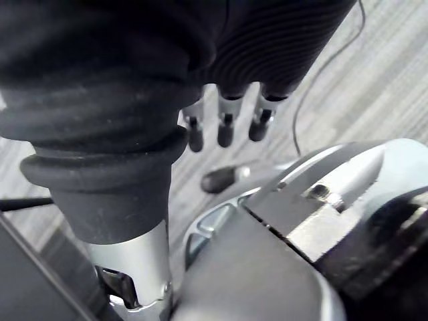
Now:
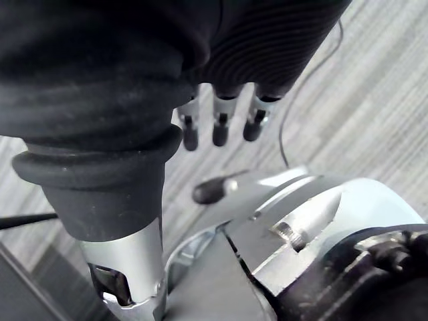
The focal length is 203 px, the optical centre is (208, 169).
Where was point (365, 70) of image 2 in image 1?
[386, 59]
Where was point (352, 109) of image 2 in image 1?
[371, 100]
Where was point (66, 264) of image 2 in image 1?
[73, 247]
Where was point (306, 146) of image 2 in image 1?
[320, 137]
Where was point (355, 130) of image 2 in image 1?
[372, 122]
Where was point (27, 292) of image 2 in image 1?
[35, 272]
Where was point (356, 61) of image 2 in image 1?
[377, 49]
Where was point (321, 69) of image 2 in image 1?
[340, 57]
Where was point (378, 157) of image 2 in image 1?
hidden
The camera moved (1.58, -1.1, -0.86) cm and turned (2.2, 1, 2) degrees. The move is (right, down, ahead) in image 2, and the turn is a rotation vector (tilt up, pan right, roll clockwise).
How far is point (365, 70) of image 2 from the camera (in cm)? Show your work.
Match in image 1: (386, 59)
Lens distortion: small
Corrected for the turn = (386, 59) rotated by (-2.2, -1, -2) degrees = (373, 65)
Shift in x = 373 - 365 = 8 px, too small to triangulate
Depth ≈ 50.7 cm
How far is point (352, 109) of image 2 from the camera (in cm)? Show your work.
Match in image 1: (371, 100)
Lens distortion: small
Corrected for the turn = (371, 100) rotated by (-2.2, -1, -2) degrees = (361, 104)
Shift in x = 361 - 352 = 9 px, too small to triangulate
Depth ≈ 51.1 cm
